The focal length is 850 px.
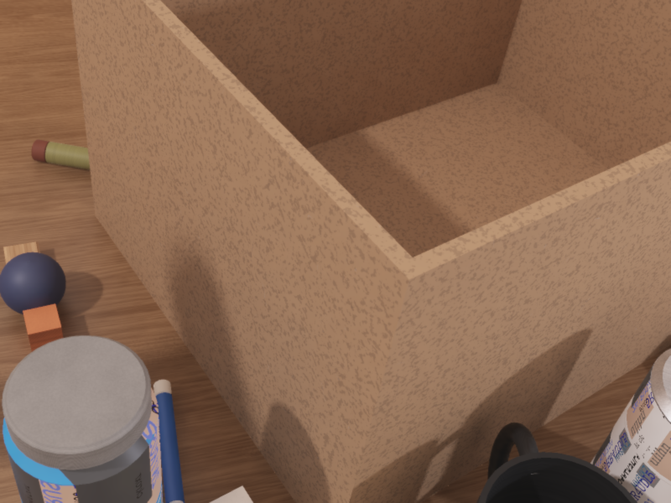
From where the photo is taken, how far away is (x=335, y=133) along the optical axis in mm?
698

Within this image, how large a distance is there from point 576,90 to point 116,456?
0.531 meters

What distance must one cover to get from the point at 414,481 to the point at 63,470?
19.8 cm

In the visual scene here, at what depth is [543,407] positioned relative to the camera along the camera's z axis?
0.500 meters

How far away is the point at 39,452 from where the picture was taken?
310 mm

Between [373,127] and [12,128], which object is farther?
[373,127]

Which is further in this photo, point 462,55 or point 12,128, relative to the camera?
point 462,55

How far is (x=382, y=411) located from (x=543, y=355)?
0.389 ft

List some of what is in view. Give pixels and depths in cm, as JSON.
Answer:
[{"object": "ball", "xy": [32, 282], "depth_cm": 51.4}, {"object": "block", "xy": [43, 325], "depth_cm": 51.1}, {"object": "jar", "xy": [83, 424], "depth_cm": 31.6}]

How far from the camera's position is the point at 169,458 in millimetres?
470

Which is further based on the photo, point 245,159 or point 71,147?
point 71,147

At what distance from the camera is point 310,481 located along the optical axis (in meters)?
0.441

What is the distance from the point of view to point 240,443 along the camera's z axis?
0.493 meters

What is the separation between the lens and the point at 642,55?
0.650 meters

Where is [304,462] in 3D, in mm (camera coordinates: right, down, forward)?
(-16, 109, 439)

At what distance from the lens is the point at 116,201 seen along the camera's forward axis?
1.819ft

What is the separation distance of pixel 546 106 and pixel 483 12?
103mm

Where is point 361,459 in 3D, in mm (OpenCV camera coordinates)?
(12, 94, 382)
